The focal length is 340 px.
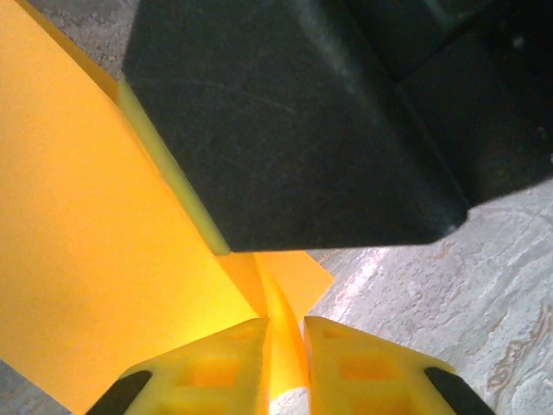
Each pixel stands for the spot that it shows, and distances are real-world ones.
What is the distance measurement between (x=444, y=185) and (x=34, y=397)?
154 millimetres

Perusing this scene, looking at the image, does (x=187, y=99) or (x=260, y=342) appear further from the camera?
(x=260, y=342)

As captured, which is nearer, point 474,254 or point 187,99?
point 187,99

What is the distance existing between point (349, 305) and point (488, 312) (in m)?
0.07

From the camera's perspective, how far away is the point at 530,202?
168mm

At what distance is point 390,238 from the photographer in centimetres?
4.5

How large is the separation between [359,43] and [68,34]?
0.430 feet

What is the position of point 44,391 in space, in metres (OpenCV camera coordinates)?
(-0.083, 0.065, 0.118)

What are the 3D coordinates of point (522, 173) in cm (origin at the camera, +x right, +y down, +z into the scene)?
(2.8, -0.4, 4.0)

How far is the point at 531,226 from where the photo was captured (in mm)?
169

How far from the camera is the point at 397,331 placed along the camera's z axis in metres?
0.15

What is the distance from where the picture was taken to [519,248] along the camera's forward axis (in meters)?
0.17

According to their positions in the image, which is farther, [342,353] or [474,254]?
[474,254]

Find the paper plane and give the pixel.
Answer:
(104,242)

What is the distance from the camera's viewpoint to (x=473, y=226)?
0.16m

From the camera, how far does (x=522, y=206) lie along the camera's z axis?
0.17 metres

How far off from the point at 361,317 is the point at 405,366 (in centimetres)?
8.9

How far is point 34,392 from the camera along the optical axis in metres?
0.12
